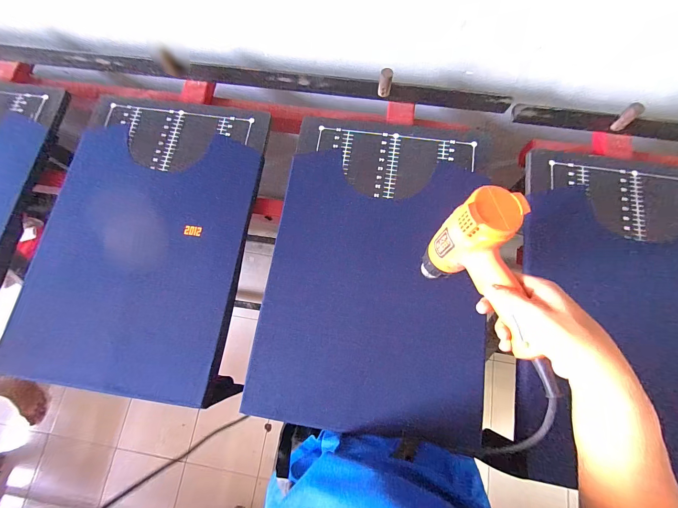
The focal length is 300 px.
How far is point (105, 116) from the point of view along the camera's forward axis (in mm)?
697

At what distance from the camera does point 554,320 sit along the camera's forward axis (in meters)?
0.283

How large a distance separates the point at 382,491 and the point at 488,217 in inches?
11.71

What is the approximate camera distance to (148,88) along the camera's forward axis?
75.8 centimetres

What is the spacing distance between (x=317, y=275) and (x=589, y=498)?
447 millimetres

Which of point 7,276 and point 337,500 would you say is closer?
point 337,500

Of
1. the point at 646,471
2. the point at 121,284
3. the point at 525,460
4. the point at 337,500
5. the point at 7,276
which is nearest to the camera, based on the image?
the point at 646,471

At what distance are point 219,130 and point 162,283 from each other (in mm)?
343

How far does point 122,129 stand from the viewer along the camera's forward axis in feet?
2.190

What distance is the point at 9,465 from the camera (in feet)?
4.661

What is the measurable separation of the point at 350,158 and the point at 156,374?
55.4 cm

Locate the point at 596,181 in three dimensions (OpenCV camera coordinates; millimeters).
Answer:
(525, -147, 614)

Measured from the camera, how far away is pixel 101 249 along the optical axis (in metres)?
0.570

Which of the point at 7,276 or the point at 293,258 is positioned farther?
the point at 7,276

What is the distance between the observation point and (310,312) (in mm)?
561

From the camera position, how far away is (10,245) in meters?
0.646

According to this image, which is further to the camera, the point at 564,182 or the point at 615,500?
the point at 564,182

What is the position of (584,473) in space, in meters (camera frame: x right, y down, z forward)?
(0.245, 0.219, 0.300)

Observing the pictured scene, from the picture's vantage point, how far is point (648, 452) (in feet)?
0.842

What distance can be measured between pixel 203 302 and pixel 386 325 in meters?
0.359

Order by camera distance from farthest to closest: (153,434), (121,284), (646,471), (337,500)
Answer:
(153,434)
(121,284)
(337,500)
(646,471)

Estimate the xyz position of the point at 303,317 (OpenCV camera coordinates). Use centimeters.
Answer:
(-6.6, 11.8, 55.9)

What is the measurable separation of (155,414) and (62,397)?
499 millimetres
